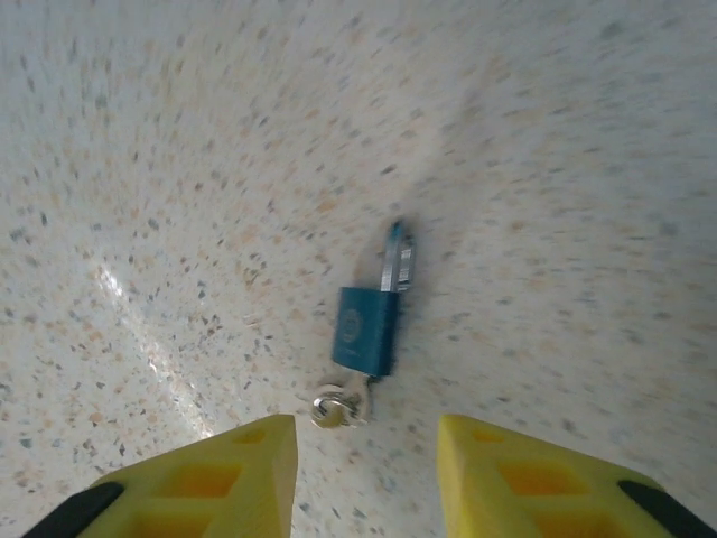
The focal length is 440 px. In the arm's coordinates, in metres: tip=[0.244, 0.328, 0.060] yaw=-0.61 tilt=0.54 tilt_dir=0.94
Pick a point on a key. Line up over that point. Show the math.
Key: at (336, 406)
Spot straight below the gripper: (364, 391)
Gap right in the picture ≈ -0.010 m
Gap up in the picture ≈ -0.005 m
Picture right, in the arm's axes = (cos(yaw), sin(yaw)) = (cos(-0.61), sin(-0.61)) = (0.820, -0.573)
Picture up, in the arm's axes = (-sin(yaw), cos(yaw)) = (0.573, 0.820)
Move = gap right × picture right + gap up × picture up = -0.010 × (0.820, -0.573) + (-0.005) × (0.573, 0.820) = (-0.011, 0.002) m
Goal = tip + move = (0.244, 0.328) + (-0.011, 0.002) = (0.233, 0.330) m
Distance to move = √((-0.011)² + 0.002²) = 0.011 m
Lined up already (within 0.02 m)? 0.011 < 0.02, so yes
